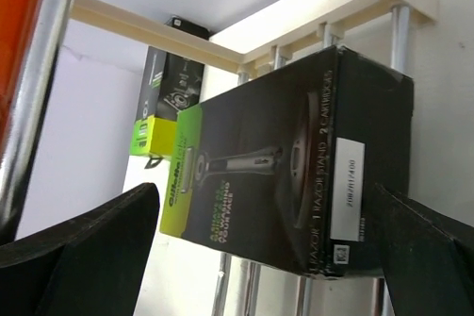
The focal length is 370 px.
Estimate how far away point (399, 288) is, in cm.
11.6
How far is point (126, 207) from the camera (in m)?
0.115
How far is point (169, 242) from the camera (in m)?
0.486
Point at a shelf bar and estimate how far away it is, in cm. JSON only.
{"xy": [30, 100], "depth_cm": 10.5}
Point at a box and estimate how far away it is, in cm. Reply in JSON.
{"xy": [279, 158], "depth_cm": 17.4}
